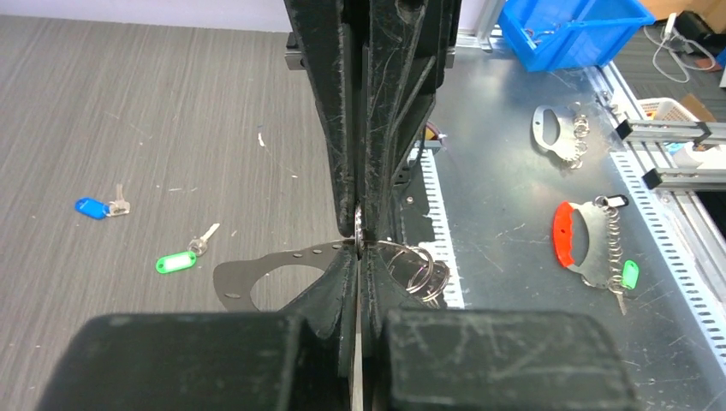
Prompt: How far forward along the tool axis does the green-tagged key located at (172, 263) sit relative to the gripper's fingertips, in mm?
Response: 165 mm.

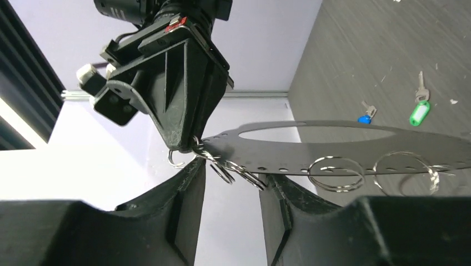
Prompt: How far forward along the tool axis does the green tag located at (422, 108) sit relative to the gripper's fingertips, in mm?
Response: 209 mm.

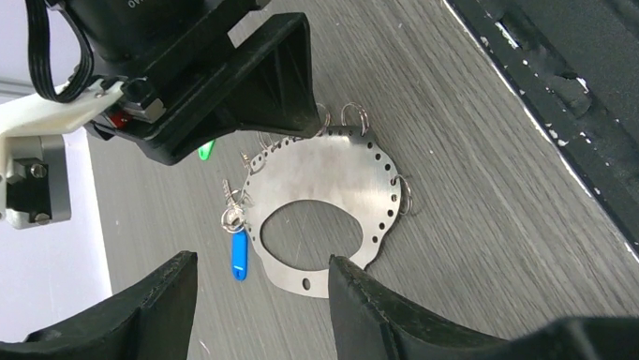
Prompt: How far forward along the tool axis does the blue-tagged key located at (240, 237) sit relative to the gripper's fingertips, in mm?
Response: 141 mm.

